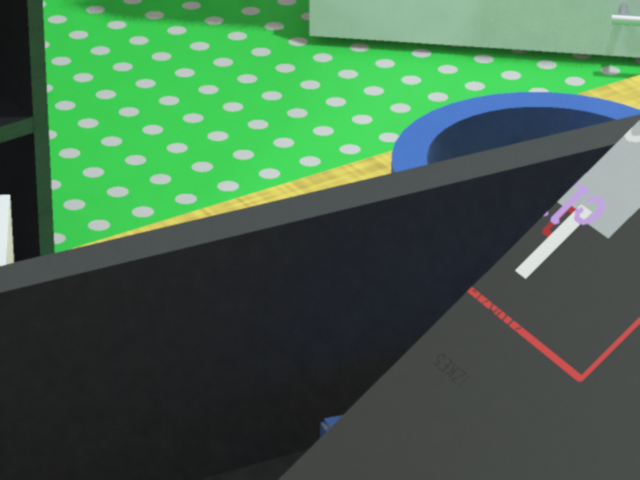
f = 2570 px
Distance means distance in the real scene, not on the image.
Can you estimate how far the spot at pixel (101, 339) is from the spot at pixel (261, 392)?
0.054 meters

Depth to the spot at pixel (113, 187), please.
2.260 meters

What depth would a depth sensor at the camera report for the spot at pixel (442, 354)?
0.532 meters

